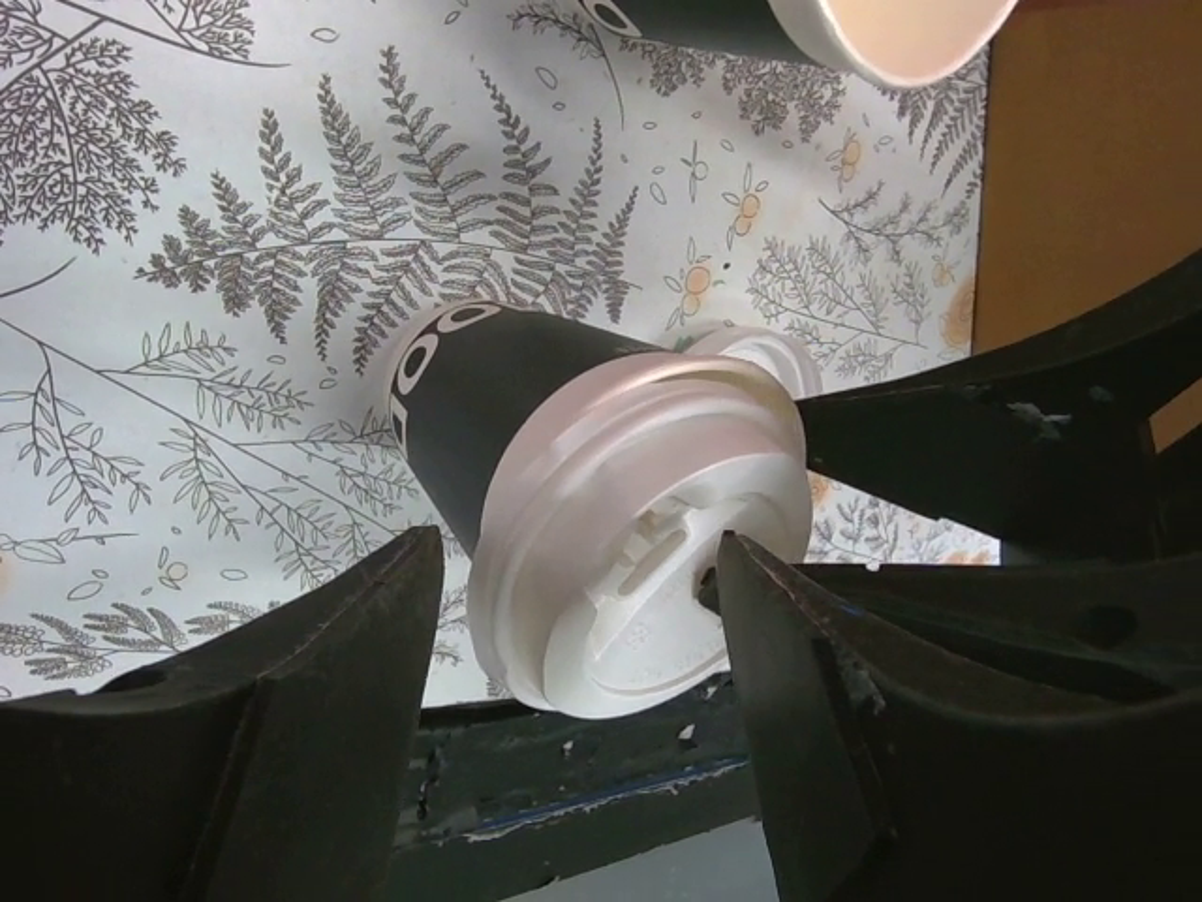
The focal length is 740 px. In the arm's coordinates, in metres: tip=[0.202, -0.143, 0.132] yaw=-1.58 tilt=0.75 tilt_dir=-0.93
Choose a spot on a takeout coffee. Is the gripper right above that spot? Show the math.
Takeout coffee: pixel (590, 459)
Where the gripper would land: (579, 546)
Offset right in the image ≈ 0.003 m
Offset up in the image ≈ 0.019 m
Image right, in the arm's axes = (cos(yaw), sin(yaw)) = (cos(-1.58), sin(-1.58)) = (-0.009, -1.000)
Image up, in the arm's axes = (-sin(yaw), cos(yaw)) = (1.000, -0.009)
Move = offset right × image right + offset up × image up = 0.003 × (-0.009, -1.000) + 0.019 × (1.000, -0.009) = (0.019, -0.003) m
New position = tip + move = (0.202, -0.143) + (0.019, -0.003) = (0.221, -0.146) m
Length of the move = √(0.019² + (-0.003)²) = 0.019 m
Lined up (within 0.02 m)? 0.019 < 0.02, so yes
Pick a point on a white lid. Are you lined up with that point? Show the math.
White lid: pixel (586, 619)
Where the gripper would land: (579, 546)
Offset right in the image ≈ -0.003 m
Offset up in the image ≈ -0.012 m
Image right, in the arm's axes = (cos(yaw), sin(yaw)) = (cos(-1.58), sin(-1.58)) = (-0.009, -1.000)
Image up, in the arm's axes = (-sin(yaw), cos(yaw)) = (1.000, -0.009)
Move = offset right × image right + offset up × image up = -0.003 × (-0.009, -1.000) + (-0.012) × (1.000, -0.009) = (-0.012, 0.003) m
New position = tip + move = (0.202, -0.143) + (-0.012, 0.003) = (0.190, -0.140) m
Length of the move = √((-0.012)² + 0.003²) = 0.012 m
Lined up (within 0.02 m)? 0.012 < 0.02, so yes
